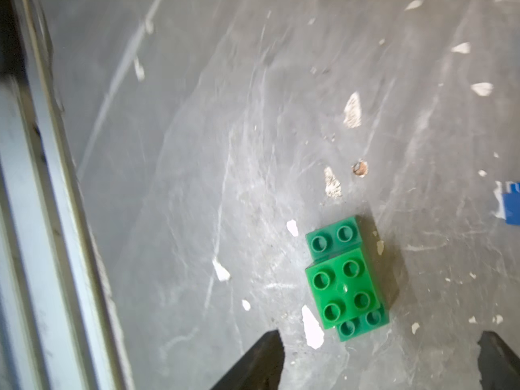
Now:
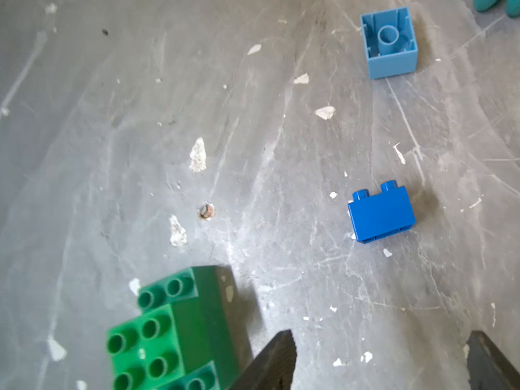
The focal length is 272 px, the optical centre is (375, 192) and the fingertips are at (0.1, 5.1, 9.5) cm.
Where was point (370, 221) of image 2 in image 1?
out of view
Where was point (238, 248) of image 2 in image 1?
[389, 208]
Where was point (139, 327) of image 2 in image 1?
[338, 267]
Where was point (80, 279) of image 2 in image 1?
[239, 213]
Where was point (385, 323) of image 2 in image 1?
[517, 294]
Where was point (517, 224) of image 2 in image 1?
out of view
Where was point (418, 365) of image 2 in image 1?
out of view
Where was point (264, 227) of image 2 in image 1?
[415, 192]
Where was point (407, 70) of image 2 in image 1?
out of view
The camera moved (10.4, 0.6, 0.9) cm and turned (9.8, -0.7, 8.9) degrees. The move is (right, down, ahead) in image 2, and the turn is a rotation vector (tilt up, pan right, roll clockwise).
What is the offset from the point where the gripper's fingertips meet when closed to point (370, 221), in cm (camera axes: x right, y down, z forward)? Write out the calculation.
Match in image 1: out of view, so can't triangulate
Depth ≈ 14.0 cm
Right of the camera = (x - centre x) · depth / focal length = (370 - 375) · 14.0 / 272 = -0.3 cm
Down from the camera = (y - centre y) · depth / focal length = (221 - 192) · 14.0 / 272 = 1.5 cm
Offset = (right, down, depth) - fingertips = (-0.3, 1.5, 14.0) - (0.1, 5.1, 9.5) = (-0.4, -3.6, 4.5) cm
Would closing now pinch that exact spot? no
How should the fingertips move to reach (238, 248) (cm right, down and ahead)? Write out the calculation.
Match in image 1: (389, 208)
Lens distortion: small
Corrected for the turn = (389, 208) rotated by (-9.8, 0.7, -8.9) degrees = (399, 253)
Parallax in x = 399 - 238 = 161 px
Pixels from centre = 399 - 375 = 24 px
Depth = (focal length · move right - pixels from centre · move ahead) / parallax = (272 · 10.4 - 24 · 0.9) / 161 = (2828.8 - 21.6) / 161 = 2807.2 / 161 = 17.4 cm
Right of the camera ≈ -8.8 cm
Down from the camera ≈ 3.4 cm
Offset = (right, down, depth) - fingertips = (-8.8, 3.4, 17.4) - (0.1, 5.1, 9.5) = (-8.9, -1.7, 7.9) cm
Would closing now pinch that exact spot? no
